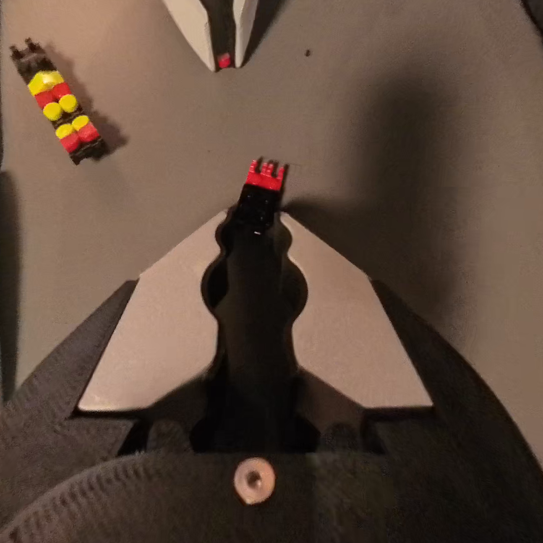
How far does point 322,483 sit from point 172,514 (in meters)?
0.022

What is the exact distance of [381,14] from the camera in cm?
18.2

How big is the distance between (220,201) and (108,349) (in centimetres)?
9.6

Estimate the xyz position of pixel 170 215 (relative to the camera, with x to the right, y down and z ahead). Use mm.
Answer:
(-47, -27, 152)

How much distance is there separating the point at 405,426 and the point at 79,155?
15.5 cm

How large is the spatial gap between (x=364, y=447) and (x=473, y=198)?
0.141 m

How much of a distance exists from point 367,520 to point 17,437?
0.058 m

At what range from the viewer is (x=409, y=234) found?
0.514 feet

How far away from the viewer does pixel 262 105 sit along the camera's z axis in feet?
0.547

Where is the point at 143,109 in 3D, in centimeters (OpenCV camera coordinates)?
(-6.5, -8.3, 16.2)

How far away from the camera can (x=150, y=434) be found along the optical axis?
62 millimetres

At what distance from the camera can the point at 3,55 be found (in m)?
0.165

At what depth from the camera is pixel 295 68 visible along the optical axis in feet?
0.565

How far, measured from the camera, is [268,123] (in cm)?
16.5

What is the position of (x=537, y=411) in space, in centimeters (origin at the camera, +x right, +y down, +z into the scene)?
(10.6, 5.4, 14.4)

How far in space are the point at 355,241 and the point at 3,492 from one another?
13.8 cm

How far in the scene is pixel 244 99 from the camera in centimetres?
16.7

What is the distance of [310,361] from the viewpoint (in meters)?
0.075
